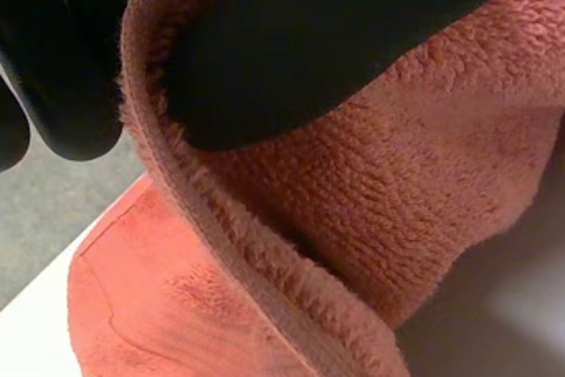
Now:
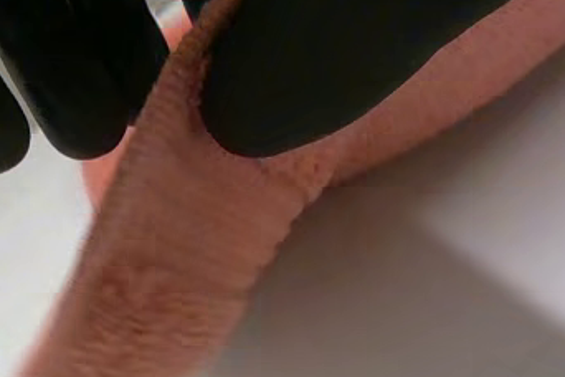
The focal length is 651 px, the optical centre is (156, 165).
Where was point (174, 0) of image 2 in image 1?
hidden
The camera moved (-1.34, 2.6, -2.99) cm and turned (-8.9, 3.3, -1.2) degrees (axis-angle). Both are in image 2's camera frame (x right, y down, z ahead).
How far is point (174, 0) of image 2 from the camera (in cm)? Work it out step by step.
Match in image 1: hidden, so can't triangulate
Depth ~ 64.9 cm
